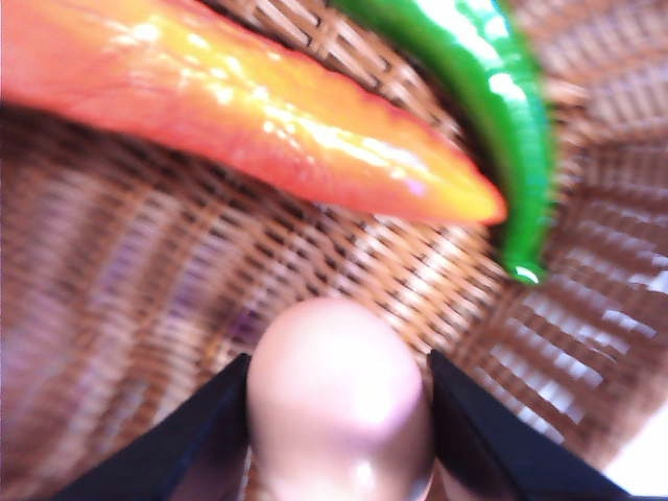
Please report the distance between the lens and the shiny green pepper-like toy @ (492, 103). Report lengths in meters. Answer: 0.127 meters
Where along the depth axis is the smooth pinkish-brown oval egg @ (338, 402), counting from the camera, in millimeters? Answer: 86 millimeters
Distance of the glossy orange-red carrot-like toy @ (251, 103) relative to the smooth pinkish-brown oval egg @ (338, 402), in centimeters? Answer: 6.8 centimeters
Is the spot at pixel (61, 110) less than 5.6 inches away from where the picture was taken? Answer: yep
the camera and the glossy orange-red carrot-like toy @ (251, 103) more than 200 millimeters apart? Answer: nope
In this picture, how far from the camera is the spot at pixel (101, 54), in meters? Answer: 0.097 meters
